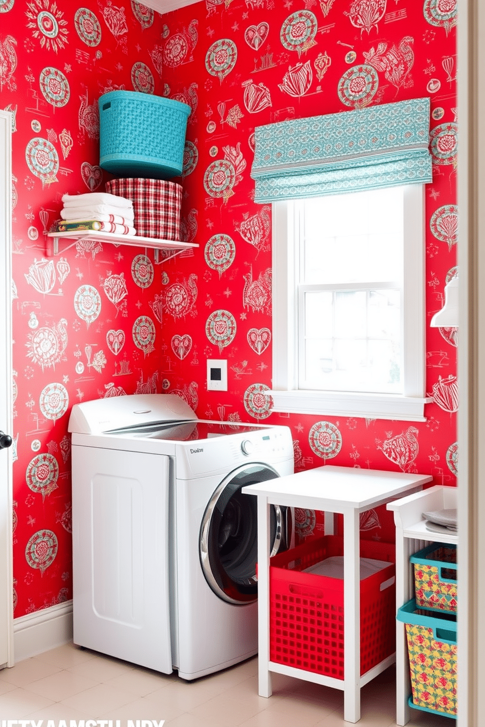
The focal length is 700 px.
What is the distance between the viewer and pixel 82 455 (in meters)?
3.00

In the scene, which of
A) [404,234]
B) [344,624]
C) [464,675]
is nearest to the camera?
[464,675]

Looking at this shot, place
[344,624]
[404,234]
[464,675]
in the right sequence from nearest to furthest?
[464,675]
[344,624]
[404,234]

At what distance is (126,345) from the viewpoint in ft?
11.3

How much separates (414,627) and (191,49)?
2824 mm

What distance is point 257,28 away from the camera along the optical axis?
10.7 ft

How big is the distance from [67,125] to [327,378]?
163 centimetres

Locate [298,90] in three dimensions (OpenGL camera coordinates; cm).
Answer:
(25, 122, -314)

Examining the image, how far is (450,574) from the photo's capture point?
2486 mm

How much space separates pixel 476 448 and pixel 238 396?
8.74 ft

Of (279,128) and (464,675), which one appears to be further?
(279,128)

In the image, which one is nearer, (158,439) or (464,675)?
(464,675)

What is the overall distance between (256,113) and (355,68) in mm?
514

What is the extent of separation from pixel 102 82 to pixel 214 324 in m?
1.25

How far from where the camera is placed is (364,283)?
3.04 m

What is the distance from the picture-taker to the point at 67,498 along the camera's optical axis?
10.3 ft

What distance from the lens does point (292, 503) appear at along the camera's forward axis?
2510 mm

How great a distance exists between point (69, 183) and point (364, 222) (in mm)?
1325

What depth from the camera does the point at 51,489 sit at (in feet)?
10.1

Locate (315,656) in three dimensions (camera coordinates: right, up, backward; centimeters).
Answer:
(26, -105, -252)

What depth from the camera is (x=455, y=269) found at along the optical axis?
271 cm

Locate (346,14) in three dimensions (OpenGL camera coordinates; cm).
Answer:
(44, 149, -299)

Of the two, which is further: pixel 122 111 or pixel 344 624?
pixel 122 111
